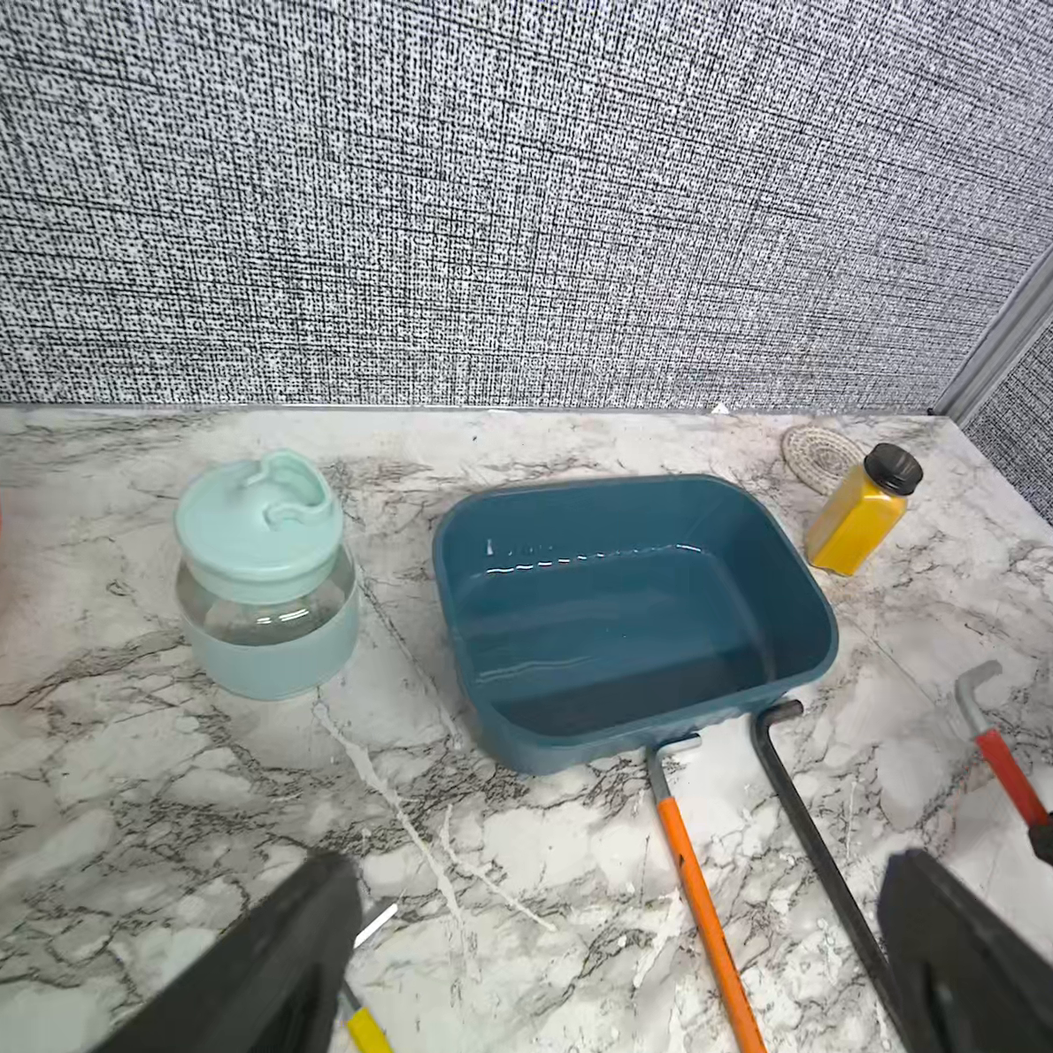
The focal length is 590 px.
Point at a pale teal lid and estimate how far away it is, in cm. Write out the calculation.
Location: (257, 511)
Edges: (243, 461), (280, 601)
Size in pixels = √((280 − 243)² + (601 − 461)²) = 145 px
Real size ≈ 6.2 cm
Distance = focal length × real size ÷ size in pixels = 590 × 6.2 ÷ 145 = 25.2 cm
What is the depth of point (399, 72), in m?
0.370
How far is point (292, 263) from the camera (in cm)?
41.9
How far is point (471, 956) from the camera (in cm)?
27.1
